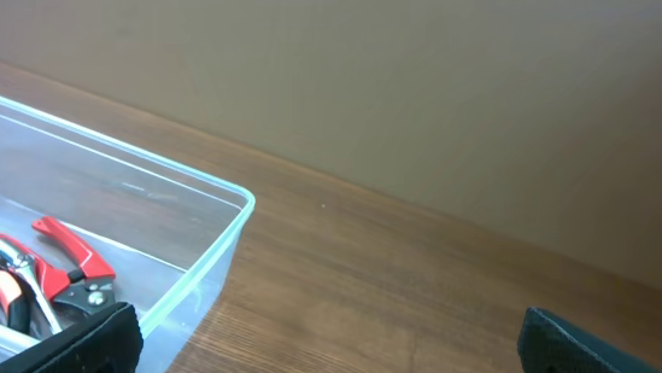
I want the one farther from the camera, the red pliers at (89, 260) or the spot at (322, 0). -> The spot at (322, 0).
